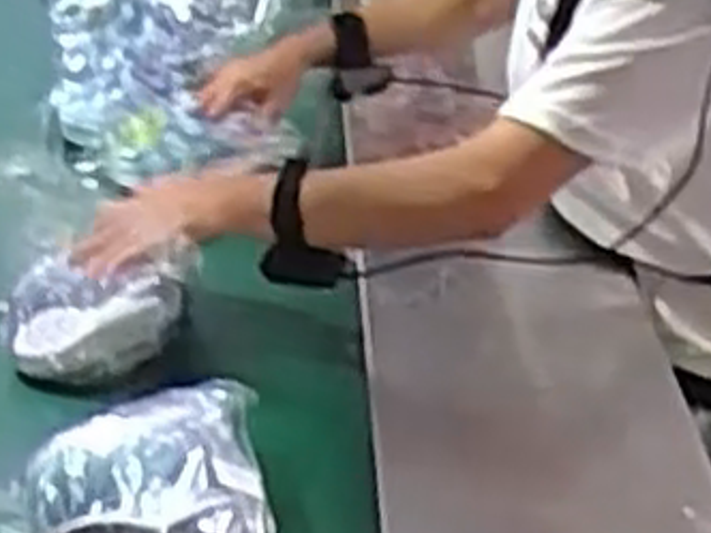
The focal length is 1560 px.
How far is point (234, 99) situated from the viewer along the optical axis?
5.219 ft

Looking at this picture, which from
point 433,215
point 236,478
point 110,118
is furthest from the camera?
point 110,118

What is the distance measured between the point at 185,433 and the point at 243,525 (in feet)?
0.275

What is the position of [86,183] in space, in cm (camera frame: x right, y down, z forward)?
(-28.2, -8.8, 162.4)

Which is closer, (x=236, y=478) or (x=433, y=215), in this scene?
(x=236, y=478)

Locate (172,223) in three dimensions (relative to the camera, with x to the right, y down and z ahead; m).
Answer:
(-0.159, -0.037, 1.345)

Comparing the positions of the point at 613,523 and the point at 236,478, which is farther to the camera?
the point at 613,523

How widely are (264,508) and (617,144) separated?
1.467ft

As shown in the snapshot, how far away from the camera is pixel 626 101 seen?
1.271 m

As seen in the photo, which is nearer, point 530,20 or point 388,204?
point 388,204

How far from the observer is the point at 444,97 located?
1.724 meters

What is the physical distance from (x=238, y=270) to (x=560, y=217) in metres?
0.289

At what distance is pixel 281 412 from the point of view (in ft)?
4.172

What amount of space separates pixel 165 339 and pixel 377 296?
19.0cm

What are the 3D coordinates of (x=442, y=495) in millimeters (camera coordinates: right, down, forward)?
(76, 203, 1393)

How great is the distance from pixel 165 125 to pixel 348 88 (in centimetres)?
20.1

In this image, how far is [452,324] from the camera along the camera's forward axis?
1.400 metres

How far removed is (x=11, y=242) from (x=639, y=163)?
668 millimetres

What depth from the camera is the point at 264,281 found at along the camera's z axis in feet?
4.537

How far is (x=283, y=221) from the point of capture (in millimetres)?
1329

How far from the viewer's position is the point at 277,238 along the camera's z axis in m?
1.349

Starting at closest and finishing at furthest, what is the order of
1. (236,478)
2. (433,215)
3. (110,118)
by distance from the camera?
1. (236,478)
2. (433,215)
3. (110,118)

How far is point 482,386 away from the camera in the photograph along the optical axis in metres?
1.388
